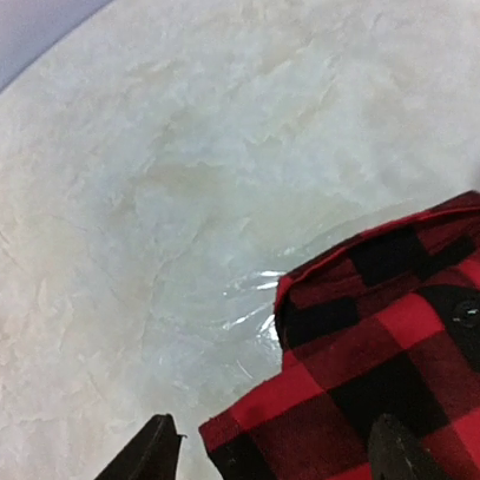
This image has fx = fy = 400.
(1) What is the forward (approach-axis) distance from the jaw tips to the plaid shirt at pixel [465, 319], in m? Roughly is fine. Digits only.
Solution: 0.07
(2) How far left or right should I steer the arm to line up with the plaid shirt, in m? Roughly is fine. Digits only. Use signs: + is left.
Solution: -0.08
